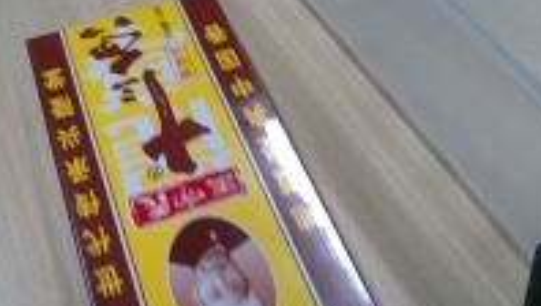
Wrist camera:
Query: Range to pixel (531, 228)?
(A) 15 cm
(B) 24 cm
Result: A
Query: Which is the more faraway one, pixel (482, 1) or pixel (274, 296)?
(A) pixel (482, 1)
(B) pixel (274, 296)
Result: A
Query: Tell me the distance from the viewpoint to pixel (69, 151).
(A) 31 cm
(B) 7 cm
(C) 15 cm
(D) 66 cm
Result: C
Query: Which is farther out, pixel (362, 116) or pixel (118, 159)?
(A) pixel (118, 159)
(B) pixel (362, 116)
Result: B
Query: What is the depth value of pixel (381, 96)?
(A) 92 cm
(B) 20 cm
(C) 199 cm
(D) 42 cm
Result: B
